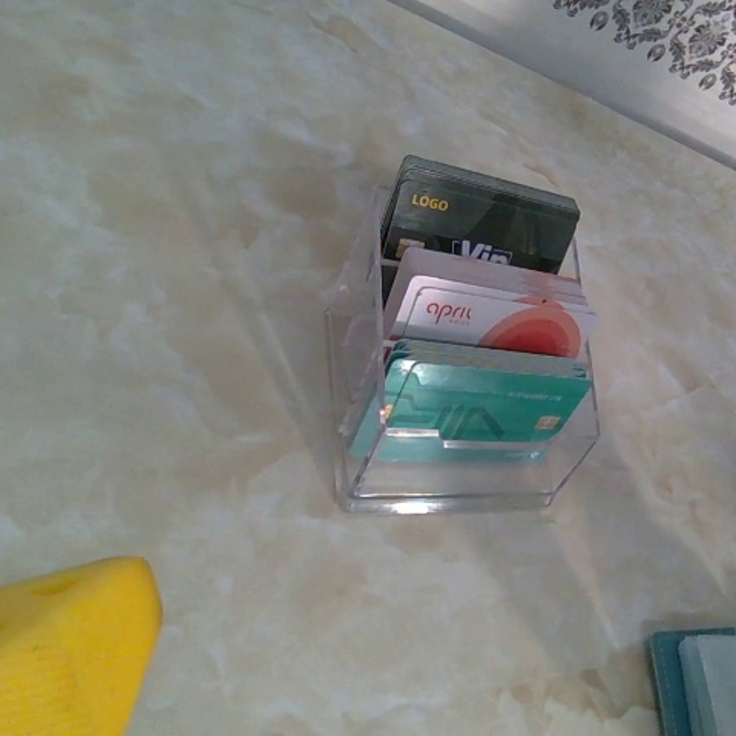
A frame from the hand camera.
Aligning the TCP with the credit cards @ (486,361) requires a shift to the right.
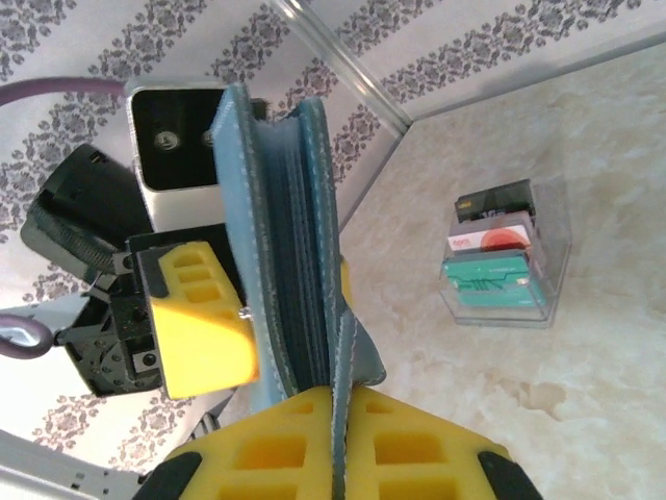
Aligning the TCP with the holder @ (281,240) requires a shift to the left.
